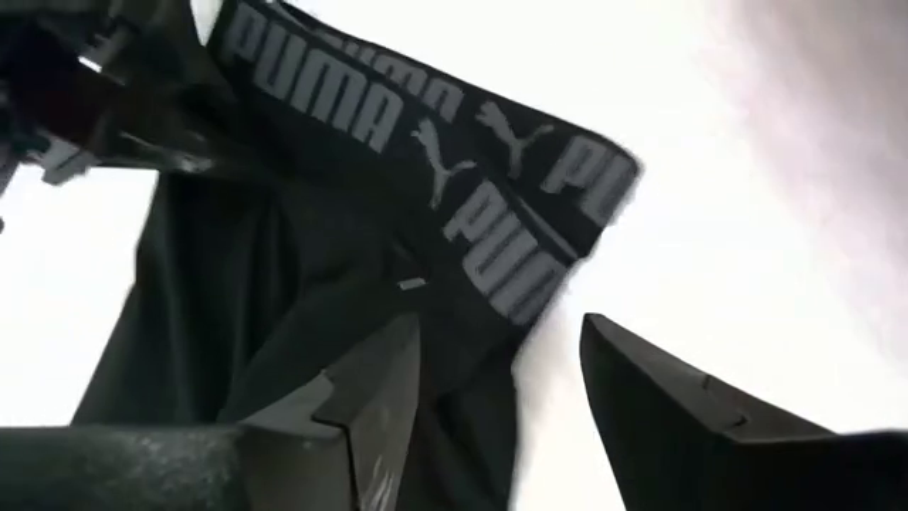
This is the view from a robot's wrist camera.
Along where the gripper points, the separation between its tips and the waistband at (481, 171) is 4.4 inches.
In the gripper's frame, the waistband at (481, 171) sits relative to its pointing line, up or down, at 0.7 inches up.
